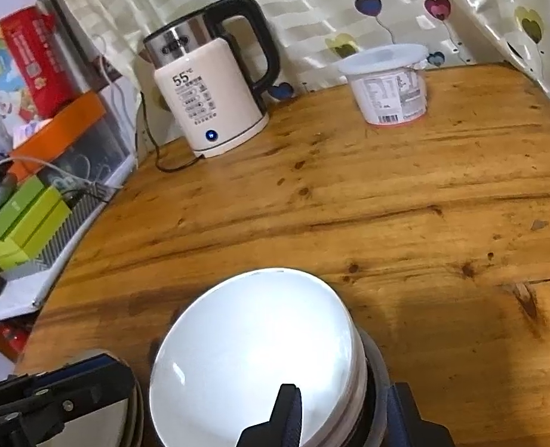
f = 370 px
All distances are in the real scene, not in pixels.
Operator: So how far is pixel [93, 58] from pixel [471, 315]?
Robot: around 987mm
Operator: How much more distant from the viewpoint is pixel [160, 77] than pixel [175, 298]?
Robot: around 187mm
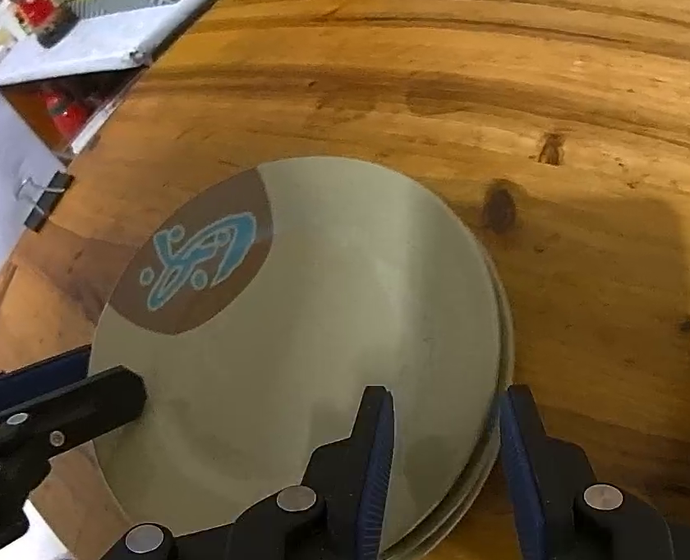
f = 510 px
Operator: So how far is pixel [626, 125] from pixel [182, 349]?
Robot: around 205mm
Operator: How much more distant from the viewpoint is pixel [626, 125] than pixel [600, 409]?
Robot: around 49mm
